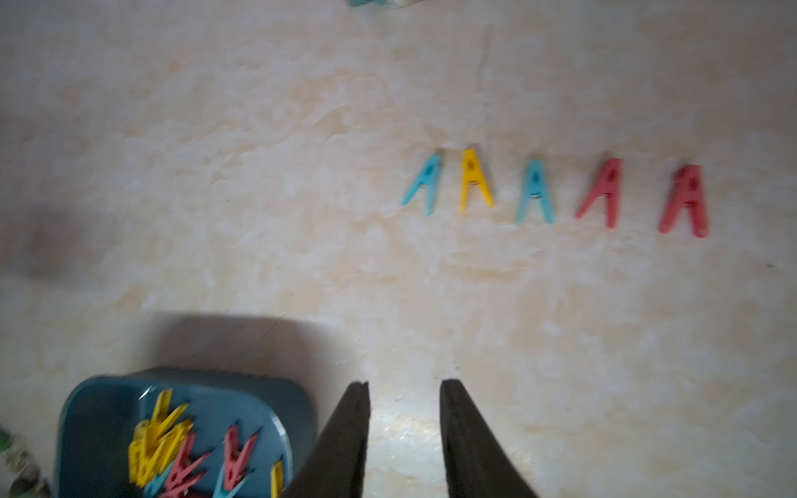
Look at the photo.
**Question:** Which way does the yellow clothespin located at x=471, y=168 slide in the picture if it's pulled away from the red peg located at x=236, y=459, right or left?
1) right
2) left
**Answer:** 1

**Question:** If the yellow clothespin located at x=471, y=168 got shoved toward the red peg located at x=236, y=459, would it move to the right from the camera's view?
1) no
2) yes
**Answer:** 1

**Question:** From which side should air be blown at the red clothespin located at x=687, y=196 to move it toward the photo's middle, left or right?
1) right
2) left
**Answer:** 1

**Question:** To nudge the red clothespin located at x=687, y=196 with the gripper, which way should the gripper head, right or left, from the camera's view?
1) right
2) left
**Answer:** 1

